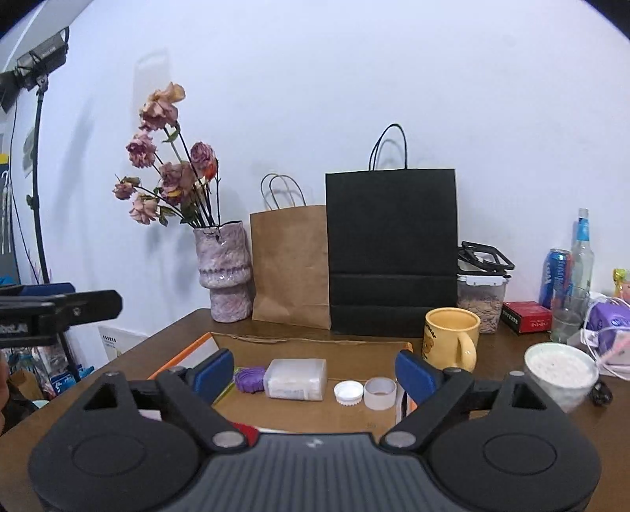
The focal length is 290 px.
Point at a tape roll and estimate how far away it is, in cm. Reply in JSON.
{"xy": [380, 392], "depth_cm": 37.2}
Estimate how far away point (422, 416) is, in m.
0.065
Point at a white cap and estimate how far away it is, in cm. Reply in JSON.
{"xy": [349, 392], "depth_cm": 38.5}
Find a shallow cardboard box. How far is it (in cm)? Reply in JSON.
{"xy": [275, 413], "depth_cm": 37.3}
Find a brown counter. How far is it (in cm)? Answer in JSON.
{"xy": [491, 354], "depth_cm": 44.9}
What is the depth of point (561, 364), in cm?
29.3
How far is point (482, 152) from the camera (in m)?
0.512
